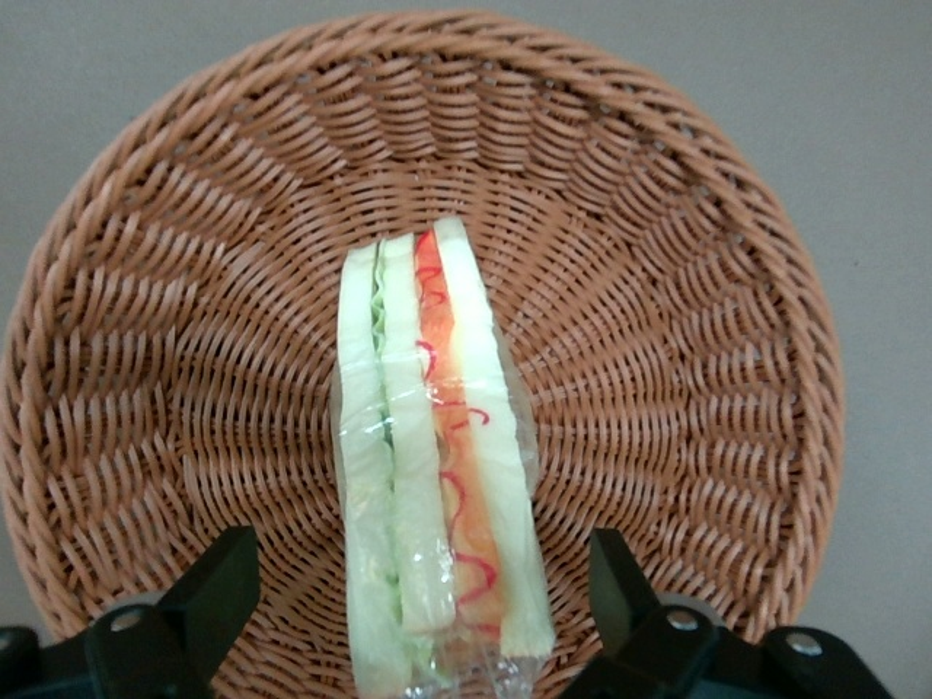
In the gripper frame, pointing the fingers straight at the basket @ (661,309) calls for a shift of 9 centimeters to the right and 6 centimeters up.
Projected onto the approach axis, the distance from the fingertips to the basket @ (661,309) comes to 8 centimeters.
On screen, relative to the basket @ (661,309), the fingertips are lower.
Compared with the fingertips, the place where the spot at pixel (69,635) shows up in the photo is lower.
